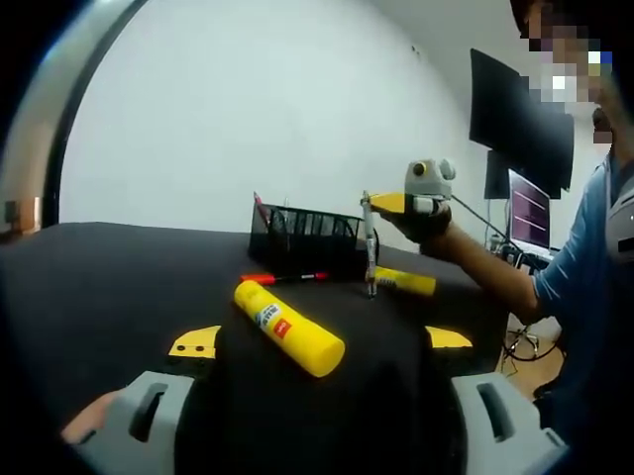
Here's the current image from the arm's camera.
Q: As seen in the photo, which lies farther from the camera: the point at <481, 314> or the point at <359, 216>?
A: the point at <359, 216>
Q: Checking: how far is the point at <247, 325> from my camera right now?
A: 156 mm
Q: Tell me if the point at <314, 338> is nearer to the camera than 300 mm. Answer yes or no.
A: yes
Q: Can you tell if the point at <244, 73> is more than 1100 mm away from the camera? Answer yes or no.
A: no
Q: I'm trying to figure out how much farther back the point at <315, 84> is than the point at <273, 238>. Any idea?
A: 325 mm
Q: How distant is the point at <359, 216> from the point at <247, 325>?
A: 857 mm
